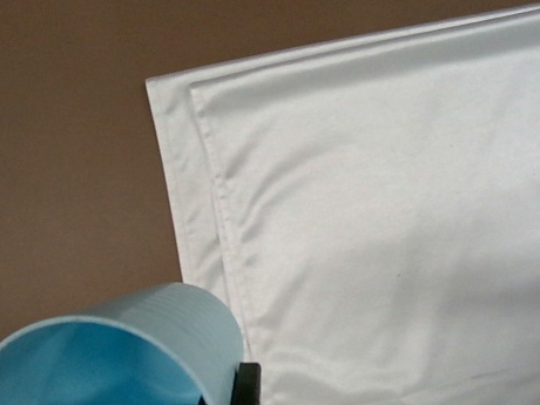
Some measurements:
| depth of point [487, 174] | 465 millimetres. |
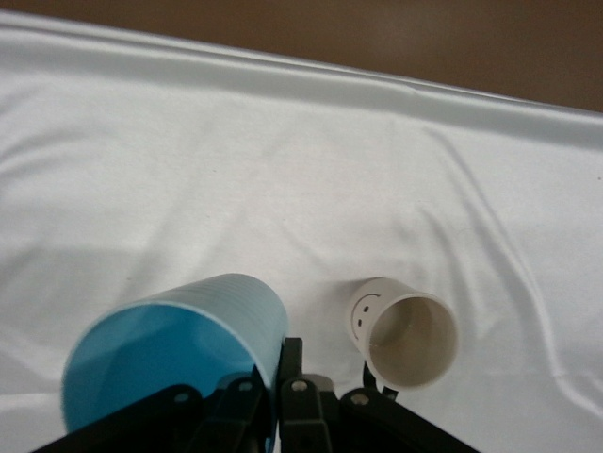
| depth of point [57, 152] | 355 millimetres. |
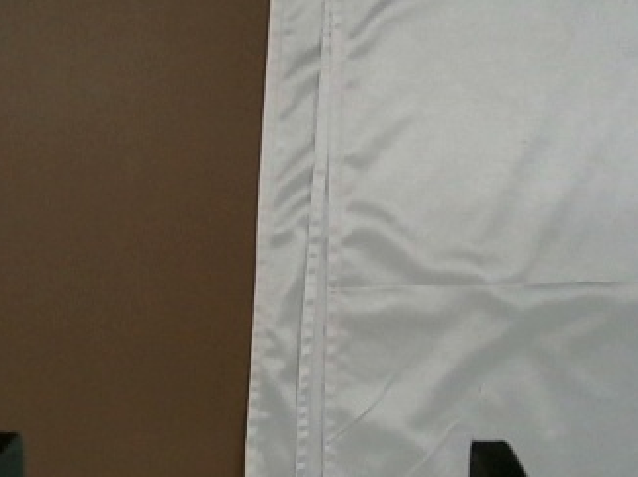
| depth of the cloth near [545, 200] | 640 millimetres. |
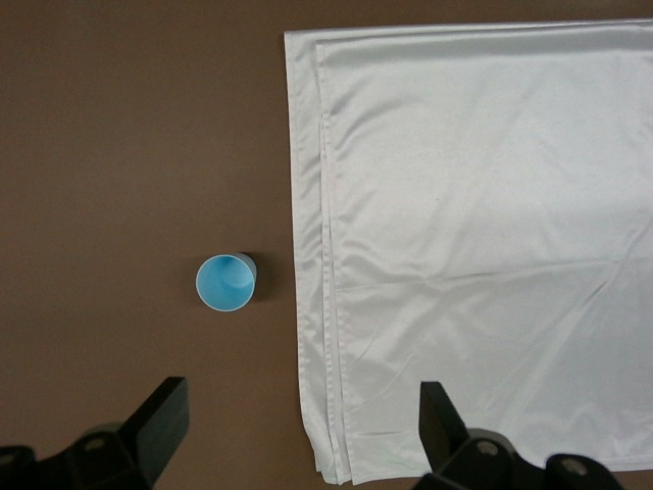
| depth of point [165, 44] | 552 millimetres. |
